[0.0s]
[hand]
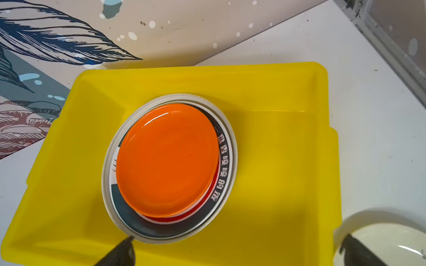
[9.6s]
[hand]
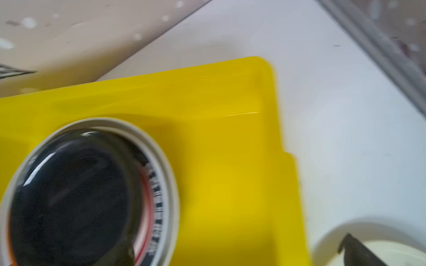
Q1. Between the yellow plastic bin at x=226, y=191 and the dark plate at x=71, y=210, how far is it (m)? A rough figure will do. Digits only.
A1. 0.17

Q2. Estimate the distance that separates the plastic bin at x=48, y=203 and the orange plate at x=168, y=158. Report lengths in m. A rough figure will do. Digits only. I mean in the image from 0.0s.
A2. 0.16

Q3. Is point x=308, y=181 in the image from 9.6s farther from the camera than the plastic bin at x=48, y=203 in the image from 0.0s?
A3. No

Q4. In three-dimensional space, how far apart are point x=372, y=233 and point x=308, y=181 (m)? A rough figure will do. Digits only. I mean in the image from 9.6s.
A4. 0.08

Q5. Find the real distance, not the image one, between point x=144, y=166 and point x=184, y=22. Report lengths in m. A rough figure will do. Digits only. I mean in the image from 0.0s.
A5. 0.24

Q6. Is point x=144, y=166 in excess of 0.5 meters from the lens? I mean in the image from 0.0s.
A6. No

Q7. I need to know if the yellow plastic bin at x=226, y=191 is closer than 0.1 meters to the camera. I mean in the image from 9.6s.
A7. No

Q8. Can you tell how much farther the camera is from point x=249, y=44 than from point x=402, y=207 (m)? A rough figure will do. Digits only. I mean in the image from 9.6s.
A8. 0.09

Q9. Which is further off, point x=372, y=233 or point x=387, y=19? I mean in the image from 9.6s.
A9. point x=387, y=19

